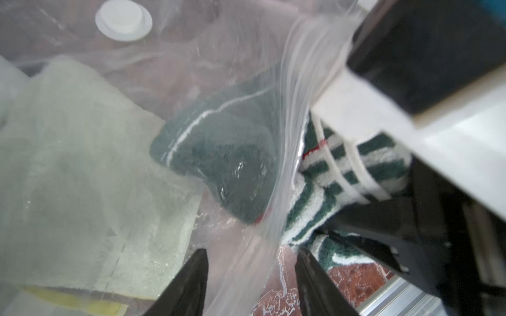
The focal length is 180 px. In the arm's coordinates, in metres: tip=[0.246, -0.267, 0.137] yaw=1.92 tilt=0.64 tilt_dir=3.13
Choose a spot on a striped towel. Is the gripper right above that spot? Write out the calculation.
Striped towel: at (319, 199)
Going straight down, the gripper lands at: (226, 214)
Error right in the image ≈ 0.047 m
Error up in the image ≈ 0.027 m
Image right, in the arm's axes = (cos(yaw), sin(yaw)) = (cos(1.92), sin(1.92)) = (-0.342, 0.940)
Image up, in the arm's axes = (-sin(yaw), cos(yaw)) = (-0.940, -0.342)
Move = error right * image right + error up * image up = 0.047 * (-0.342, 0.940) + 0.027 * (-0.940, -0.342) = (-0.041, 0.035) m
Goal = tip + move = (0.246, -0.267) + (-0.041, 0.035) = (0.205, -0.232) m
Length of the move = sqrt((-0.041)^2 + 0.035^2) = 0.054 m
Lined up (within 0.02 m)? 0.054 >= 0.02, so no
